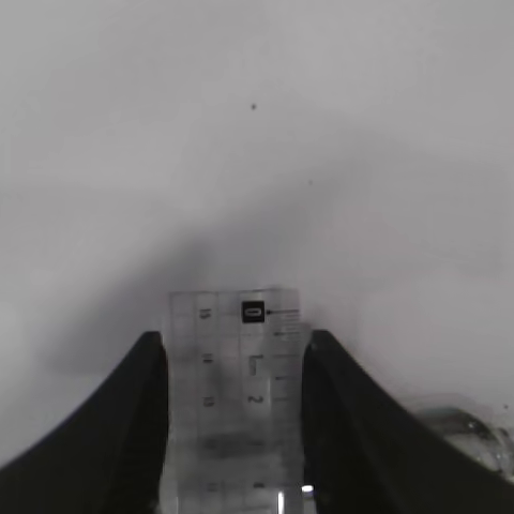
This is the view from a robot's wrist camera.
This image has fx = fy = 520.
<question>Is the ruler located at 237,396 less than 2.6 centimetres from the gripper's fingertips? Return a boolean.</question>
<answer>true</answer>
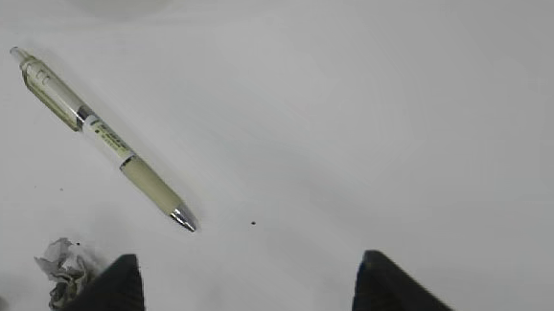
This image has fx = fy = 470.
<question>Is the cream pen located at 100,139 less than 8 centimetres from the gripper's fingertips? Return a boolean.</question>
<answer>false</answer>
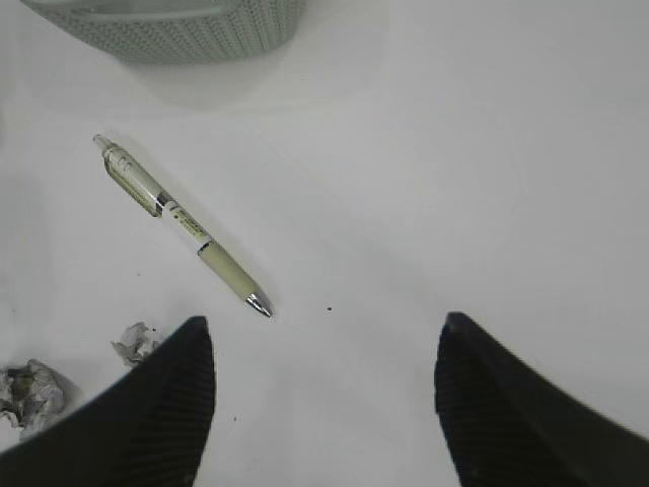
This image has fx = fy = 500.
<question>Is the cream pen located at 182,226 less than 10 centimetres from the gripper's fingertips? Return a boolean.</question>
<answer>false</answer>
